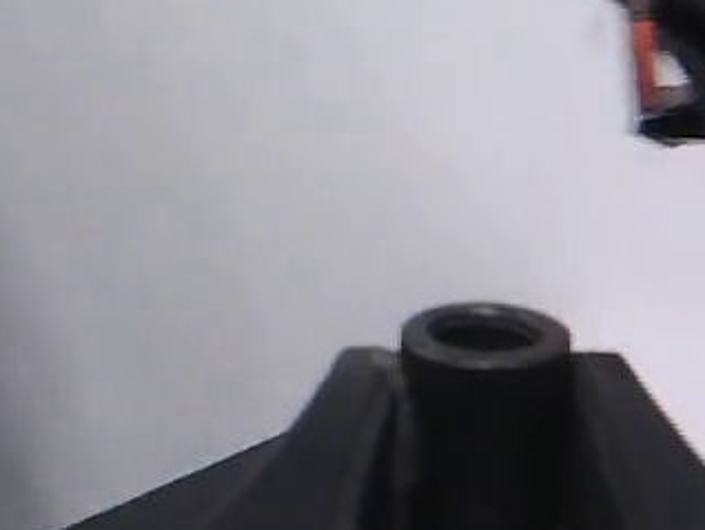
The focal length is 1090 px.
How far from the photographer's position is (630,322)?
0.747 meters

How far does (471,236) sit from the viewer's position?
0.790 meters

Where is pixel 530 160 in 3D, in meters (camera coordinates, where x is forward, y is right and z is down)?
(0.748, 0.123, -0.071)

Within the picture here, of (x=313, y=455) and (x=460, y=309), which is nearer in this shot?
(x=313, y=455)

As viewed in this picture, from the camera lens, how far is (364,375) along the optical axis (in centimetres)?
10.9

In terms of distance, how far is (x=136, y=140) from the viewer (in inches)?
36.82

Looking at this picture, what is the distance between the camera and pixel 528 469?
10.9 cm

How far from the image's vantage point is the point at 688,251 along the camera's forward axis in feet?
2.332

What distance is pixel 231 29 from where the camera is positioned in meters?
0.854

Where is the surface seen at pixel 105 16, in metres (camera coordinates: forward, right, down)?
(0.922, -0.206, -0.208)

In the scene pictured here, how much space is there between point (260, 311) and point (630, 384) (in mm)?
808

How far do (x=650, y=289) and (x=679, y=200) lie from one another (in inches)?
2.63

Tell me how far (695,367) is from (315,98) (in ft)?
1.105

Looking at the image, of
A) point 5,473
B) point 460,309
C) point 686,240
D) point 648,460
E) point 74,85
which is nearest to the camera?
point 648,460

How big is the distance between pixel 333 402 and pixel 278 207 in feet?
2.541

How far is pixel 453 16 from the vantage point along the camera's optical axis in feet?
2.449

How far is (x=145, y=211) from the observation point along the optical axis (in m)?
0.948

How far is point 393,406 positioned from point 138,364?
908mm

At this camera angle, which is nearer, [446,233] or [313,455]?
[313,455]

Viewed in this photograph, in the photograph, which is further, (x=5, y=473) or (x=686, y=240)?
(x=5, y=473)

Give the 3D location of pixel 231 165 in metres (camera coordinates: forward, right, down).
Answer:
(0.887, -0.097, -0.080)

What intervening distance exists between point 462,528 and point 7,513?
1097mm

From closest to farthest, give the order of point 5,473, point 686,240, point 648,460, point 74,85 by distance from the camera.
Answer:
point 648,460 < point 686,240 < point 74,85 < point 5,473
